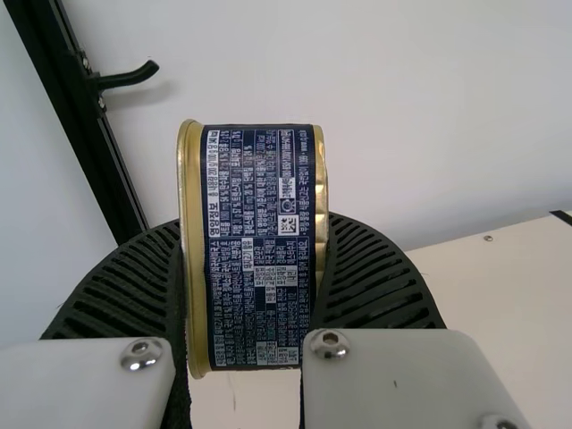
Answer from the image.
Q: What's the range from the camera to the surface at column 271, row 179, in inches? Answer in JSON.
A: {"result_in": 4.2}
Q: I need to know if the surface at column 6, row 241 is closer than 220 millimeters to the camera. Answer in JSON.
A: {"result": false}
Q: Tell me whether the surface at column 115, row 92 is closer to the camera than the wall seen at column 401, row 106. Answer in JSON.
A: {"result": true}
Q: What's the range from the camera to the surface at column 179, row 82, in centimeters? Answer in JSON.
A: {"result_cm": 45.2}
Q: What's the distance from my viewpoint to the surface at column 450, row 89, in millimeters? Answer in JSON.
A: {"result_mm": 539}
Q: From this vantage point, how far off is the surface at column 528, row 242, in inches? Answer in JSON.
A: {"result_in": 24.3}
